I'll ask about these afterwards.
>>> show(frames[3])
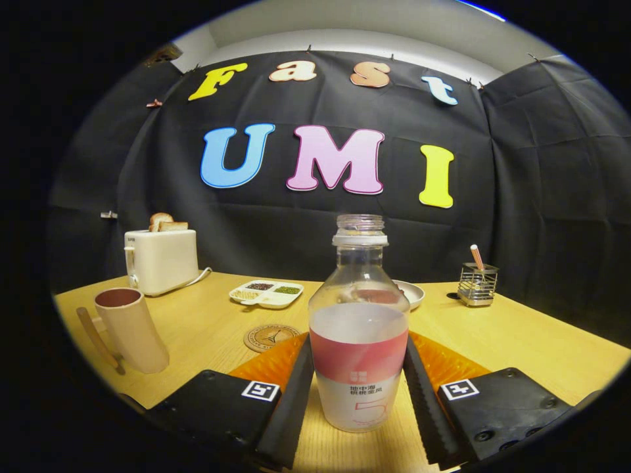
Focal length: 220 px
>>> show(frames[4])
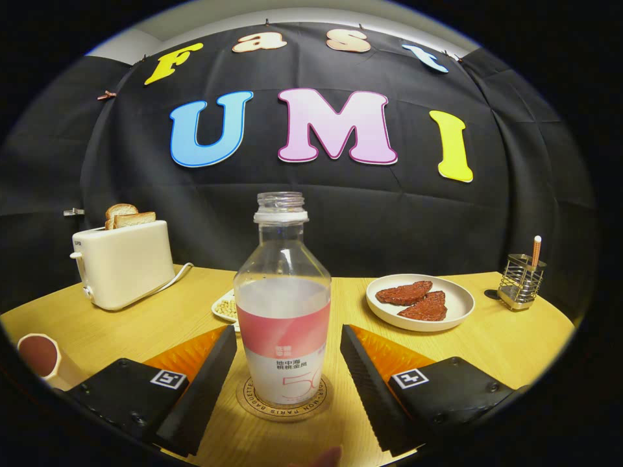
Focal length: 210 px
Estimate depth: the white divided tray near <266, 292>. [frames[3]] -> 0.444m, roughly.
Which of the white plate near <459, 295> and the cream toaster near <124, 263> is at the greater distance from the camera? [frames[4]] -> The white plate sits farther back.
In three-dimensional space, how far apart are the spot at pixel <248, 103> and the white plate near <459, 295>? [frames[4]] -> approx 0.811m
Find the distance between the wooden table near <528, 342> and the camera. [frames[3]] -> That's 0.163m.
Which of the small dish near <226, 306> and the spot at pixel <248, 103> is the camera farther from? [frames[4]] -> That would be the spot at pixel <248, 103>.
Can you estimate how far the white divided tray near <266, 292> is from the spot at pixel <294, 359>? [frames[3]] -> Somewhere around 0.355m.
